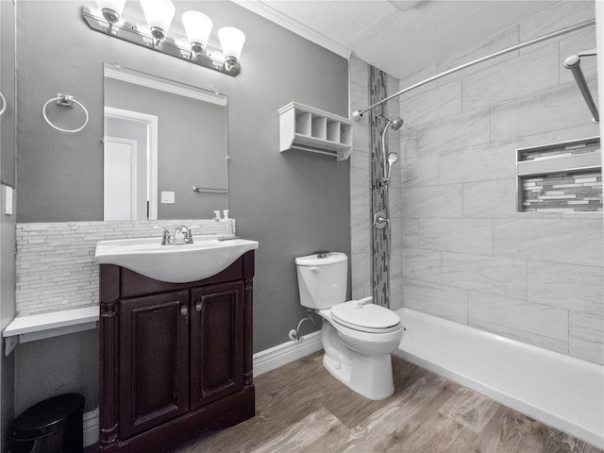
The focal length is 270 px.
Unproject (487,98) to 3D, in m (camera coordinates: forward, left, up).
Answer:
(2.15, -1.48, 1.02)

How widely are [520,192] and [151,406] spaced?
2.63 m

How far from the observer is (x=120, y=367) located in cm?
105

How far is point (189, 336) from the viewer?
1.19 m

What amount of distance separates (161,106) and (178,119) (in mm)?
100

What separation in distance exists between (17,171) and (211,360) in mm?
1140

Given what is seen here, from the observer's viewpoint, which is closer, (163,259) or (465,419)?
(163,259)

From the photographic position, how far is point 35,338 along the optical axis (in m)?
1.08

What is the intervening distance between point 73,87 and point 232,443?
178 cm

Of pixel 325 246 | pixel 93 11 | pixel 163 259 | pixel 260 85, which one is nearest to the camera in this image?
pixel 163 259

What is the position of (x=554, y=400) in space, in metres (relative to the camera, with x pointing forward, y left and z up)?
(1.43, -1.34, -0.92)

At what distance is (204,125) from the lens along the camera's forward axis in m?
1.57

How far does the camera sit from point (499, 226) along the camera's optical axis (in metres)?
2.09

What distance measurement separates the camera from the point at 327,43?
209cm

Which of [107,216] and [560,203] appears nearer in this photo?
[107,216]

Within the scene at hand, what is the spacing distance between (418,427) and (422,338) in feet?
3.16

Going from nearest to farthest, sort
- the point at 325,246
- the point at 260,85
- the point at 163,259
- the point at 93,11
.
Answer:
the point at 163,259
the point at 93,11
the point at 260,85
the point at 325,246

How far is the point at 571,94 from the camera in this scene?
5.77 ft

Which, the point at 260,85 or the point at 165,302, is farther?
the point at 260,85

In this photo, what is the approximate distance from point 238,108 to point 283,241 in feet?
2.98

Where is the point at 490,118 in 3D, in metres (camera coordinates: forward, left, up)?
(2.13, -1.49, 0.85)

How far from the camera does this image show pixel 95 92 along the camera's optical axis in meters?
1.27

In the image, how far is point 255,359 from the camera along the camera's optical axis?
1761 mm
